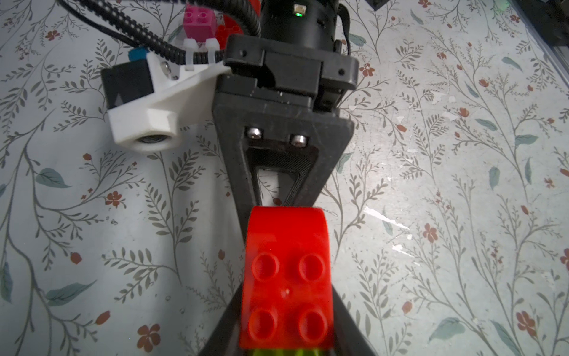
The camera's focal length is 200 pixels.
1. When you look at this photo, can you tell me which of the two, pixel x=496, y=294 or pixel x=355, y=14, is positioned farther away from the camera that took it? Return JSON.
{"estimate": "pixel x=355, y=14"}
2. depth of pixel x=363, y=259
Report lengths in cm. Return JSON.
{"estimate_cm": 16.5}
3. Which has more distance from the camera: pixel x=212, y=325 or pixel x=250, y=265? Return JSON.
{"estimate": "pixel x=212, y=325"}
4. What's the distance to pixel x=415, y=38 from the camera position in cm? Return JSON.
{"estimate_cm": 26.0}
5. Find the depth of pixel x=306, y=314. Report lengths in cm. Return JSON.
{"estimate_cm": 6.9}
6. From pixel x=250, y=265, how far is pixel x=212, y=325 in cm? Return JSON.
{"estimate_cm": 10.7}
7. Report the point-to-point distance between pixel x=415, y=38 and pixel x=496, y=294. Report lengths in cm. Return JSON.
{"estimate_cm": 27.9}
